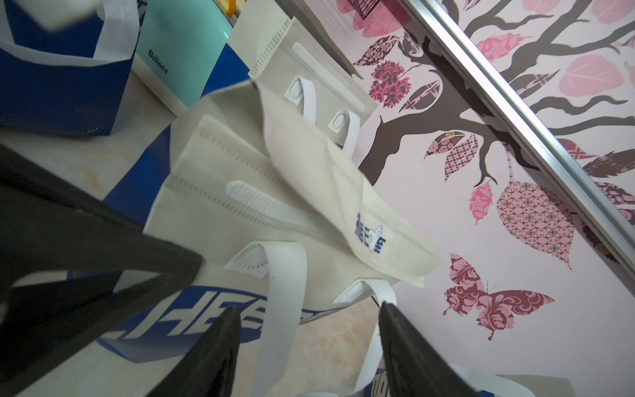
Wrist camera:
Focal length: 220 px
In the wrist camera frame, the gripper points at the bag at pixel (64, 75) by going up.
Aligning the claw with the white handle strap at pixel (278, 258) in the gripper's frame takes 1.6 cm to the left and 0.9 cm up.
Compared with the jaws, the bag at pixel (64, 75) is off to the left.
